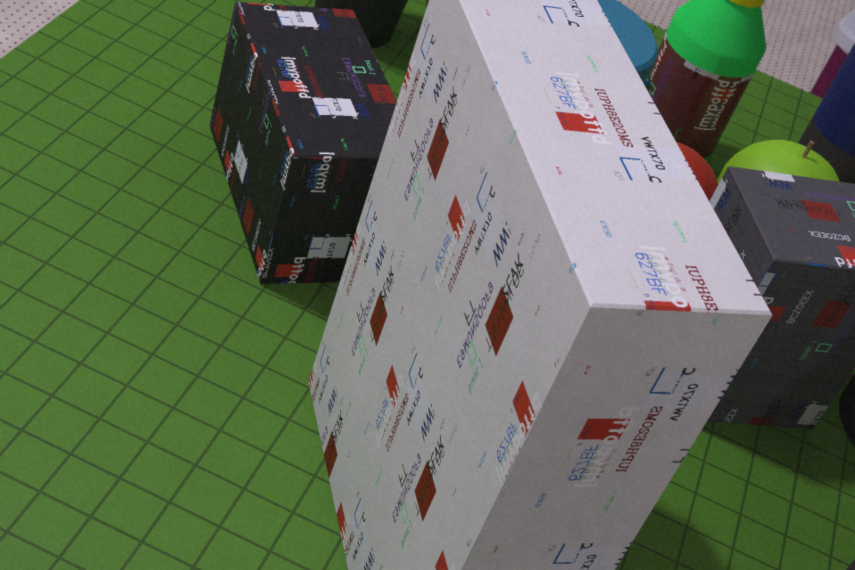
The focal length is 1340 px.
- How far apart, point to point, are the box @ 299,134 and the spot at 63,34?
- 22 cm
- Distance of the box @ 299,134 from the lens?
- 60 cm
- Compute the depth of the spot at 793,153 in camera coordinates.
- 74 cm
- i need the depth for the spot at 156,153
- 69 cm
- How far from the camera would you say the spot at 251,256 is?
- 65 cm
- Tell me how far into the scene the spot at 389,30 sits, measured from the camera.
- 82 cm
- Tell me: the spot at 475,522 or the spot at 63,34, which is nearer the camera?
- the spot at 475,522
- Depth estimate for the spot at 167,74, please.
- 74 cm
